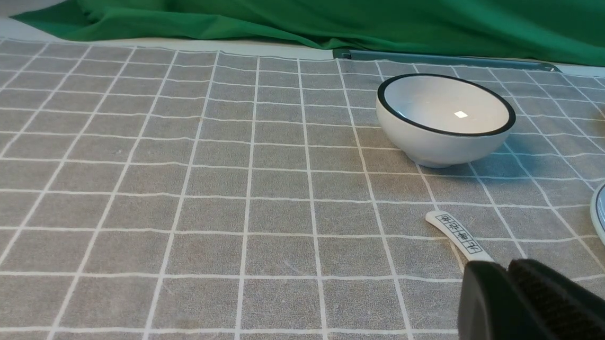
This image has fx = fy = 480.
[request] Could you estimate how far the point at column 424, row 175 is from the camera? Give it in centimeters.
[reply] 39.4 centimeters.
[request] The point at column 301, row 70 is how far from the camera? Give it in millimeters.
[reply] 555 millimeters.
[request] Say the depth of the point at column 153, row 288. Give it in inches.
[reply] 11.0 inches.
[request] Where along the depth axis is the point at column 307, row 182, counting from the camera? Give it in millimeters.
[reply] 374 millimeters.
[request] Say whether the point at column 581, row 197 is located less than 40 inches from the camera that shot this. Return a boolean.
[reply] True
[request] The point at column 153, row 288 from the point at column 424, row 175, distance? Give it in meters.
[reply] 0.229 meters.
